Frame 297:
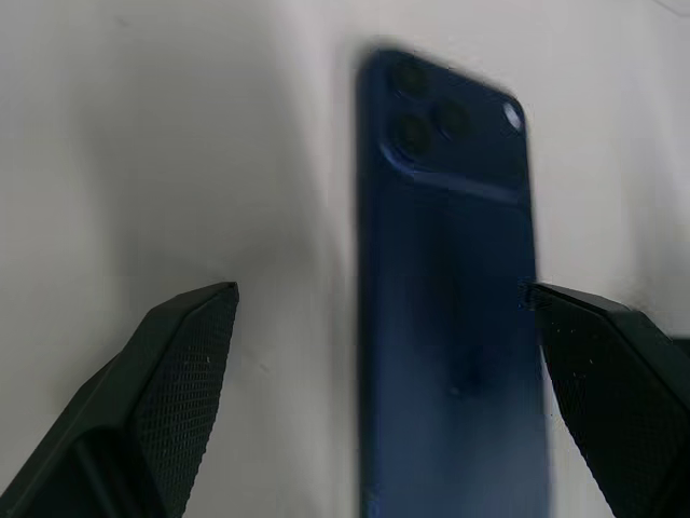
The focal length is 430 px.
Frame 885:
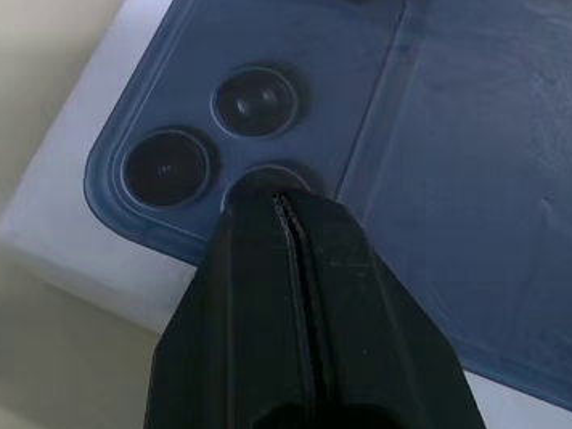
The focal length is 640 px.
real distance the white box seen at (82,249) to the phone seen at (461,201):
61 mm
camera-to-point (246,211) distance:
93 mm
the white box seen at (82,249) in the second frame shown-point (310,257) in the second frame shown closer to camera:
Point (310,257) in the second frame shown
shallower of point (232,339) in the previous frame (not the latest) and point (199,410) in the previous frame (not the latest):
Point (199,410) in the previous frame (not the latest)
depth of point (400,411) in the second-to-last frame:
119 mm
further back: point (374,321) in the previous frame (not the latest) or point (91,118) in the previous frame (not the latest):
Point (374,321) in the previous frame (not the latest)
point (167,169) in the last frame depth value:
103 mm
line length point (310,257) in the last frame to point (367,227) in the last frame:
27 mm
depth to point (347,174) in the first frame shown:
123 mm
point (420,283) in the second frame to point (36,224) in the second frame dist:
61 mm
